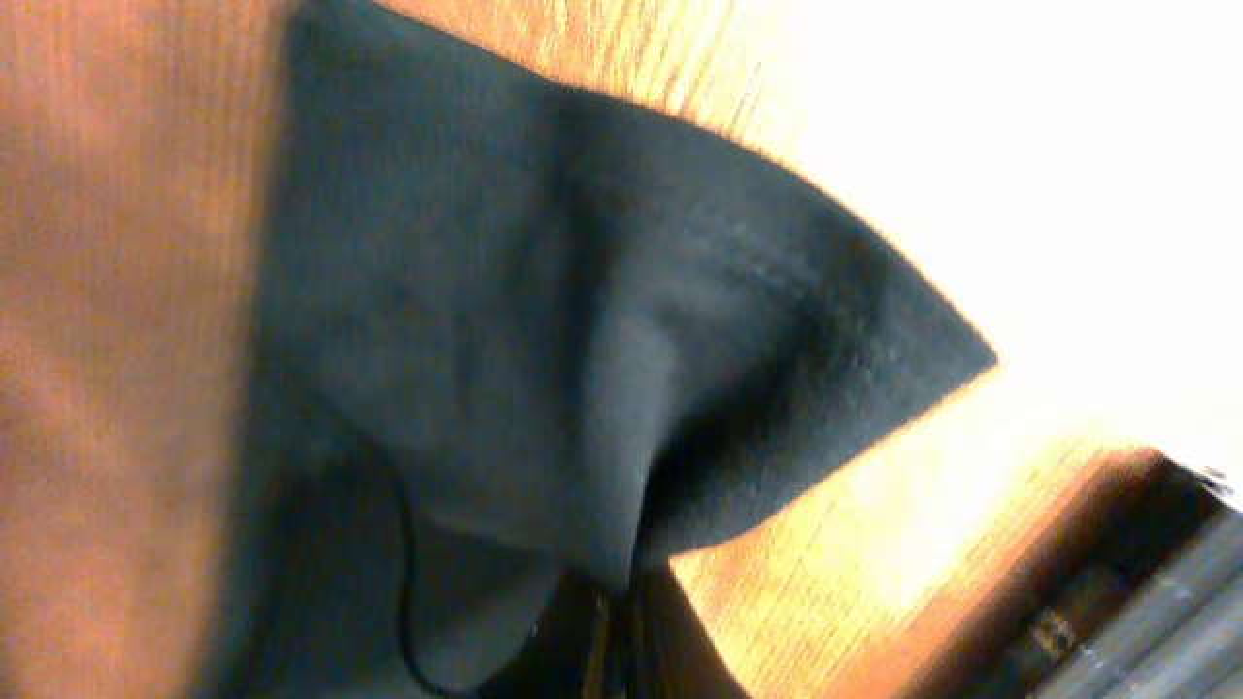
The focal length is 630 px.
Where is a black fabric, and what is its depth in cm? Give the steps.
Pixel: (585, 321)
Opposite edges: (255, 342), (907, 420)
Size in pixels = √((907 - 255)² + (420 - 342)²) = 657 px
Physical size ≈ 14.4 cm
Depth = focal length × physical size / size in pixels = 630 × 14.4 / 657 = 13.8 cm
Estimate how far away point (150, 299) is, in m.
0.13
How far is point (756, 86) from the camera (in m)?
0.11
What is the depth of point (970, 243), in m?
0.12
